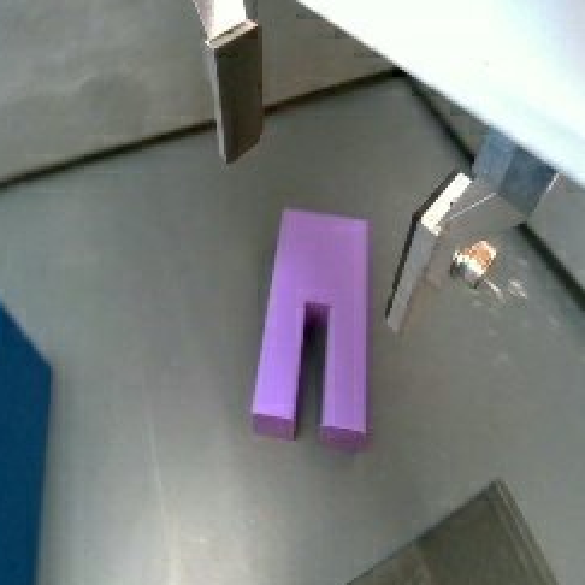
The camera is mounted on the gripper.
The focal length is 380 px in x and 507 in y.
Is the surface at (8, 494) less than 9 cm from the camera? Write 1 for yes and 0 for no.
0

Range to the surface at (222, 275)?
Maybe 23 cm.

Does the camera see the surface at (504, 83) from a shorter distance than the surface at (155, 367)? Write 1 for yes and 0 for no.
1

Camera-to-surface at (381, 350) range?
Somewhere near 21 cm.

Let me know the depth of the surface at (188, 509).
That's 17 cm.

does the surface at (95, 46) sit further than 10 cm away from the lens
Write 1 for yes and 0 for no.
1

